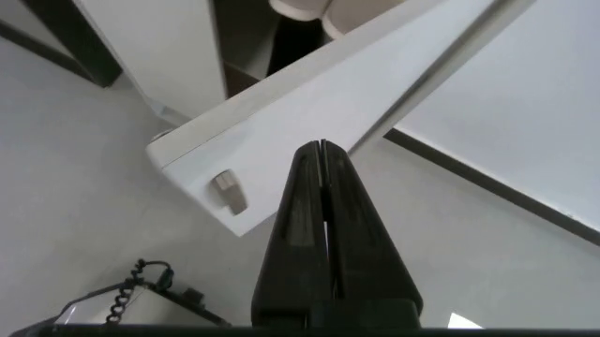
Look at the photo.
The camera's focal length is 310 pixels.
As seen in the photo, which lies farther from the camera: pixel (126, 301) or pixel (153, 271)? Answer: Pixel (153, 271).
Which has the larger distance to the camera, pixel (123, 304) or pixel (267, 50)? Answer: Pixel (123, 304).
Between pixel (267, 50) and pixel (126, 301), how far is it, in mm? Answer: 738 millimetres.
For the log: distance between pixel (123, 304) and pixel (153, 271), in mm? Answer: 197 millimetres.
